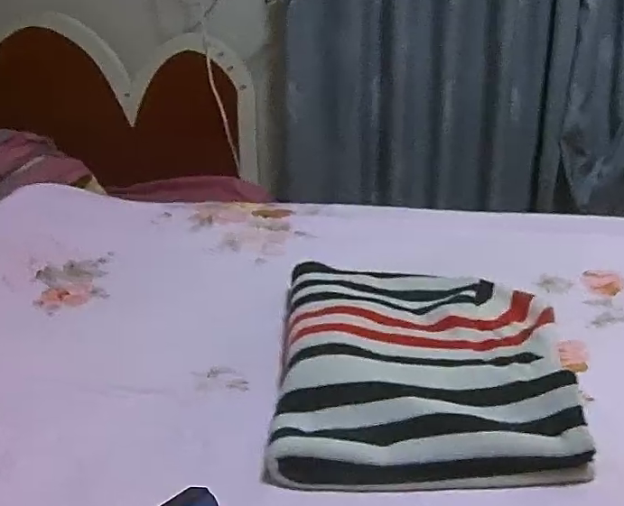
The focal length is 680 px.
Q: Estimate how far pixel 327,370 lies from pixel 614,32 in the physical scene.
A: Estimated: 1.58 metres.
Q: pixel 327,370 vs pixel 28,325, which is further away
A: Pixel 28,325 is more distant.
Q: please estimate depth for pixel 23,132
A: 2.04 metres, roughly.
